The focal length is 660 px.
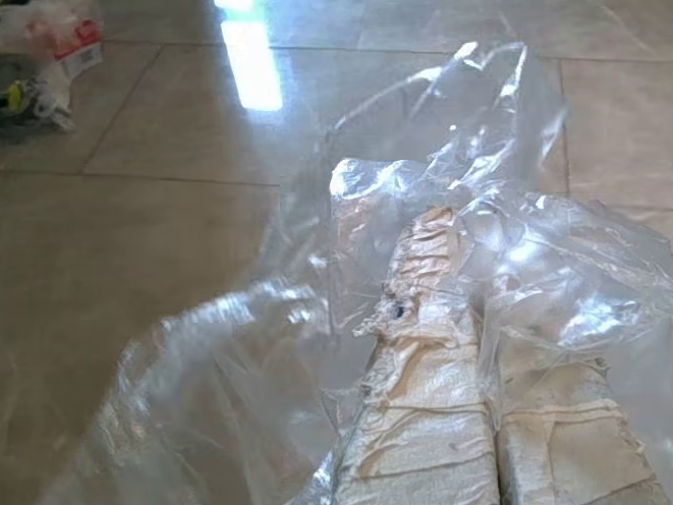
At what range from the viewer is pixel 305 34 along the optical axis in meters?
1.407

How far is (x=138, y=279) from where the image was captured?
991 mm

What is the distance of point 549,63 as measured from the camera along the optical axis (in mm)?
1255

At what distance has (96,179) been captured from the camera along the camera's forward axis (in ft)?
3.777

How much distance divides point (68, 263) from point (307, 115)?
47.3 centimetres

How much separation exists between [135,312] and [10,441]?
0.218 metres

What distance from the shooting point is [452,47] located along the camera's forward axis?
131.9 cm

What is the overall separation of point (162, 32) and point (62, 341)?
0.798 metres

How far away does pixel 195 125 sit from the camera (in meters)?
1.227

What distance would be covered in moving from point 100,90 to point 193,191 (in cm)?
38.2

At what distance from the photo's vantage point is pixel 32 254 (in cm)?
105.0

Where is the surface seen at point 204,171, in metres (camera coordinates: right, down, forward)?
(-0.218, -0.135, 1.135)

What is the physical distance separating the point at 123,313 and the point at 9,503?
274 mm

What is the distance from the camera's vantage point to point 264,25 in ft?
4.730

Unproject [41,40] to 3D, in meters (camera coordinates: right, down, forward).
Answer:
(-0.553, -0.401, 1.316)

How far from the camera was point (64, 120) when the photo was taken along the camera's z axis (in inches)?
49.19

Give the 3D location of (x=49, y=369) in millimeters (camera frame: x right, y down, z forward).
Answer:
(-373, 153, 901)

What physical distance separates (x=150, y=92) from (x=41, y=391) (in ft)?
2.134
